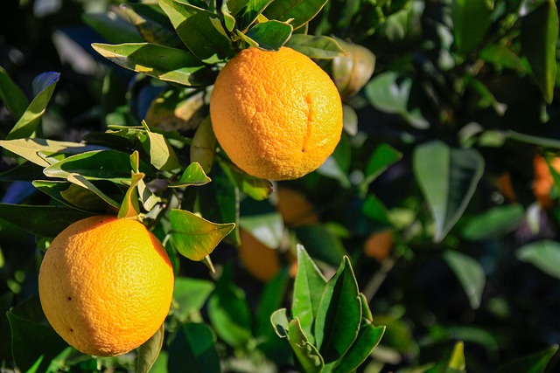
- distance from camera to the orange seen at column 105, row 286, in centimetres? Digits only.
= 52.4
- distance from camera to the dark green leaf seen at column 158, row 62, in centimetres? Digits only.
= 57.6
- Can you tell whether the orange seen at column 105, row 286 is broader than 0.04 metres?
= yep
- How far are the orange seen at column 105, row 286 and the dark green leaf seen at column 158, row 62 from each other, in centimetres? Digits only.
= 13.7
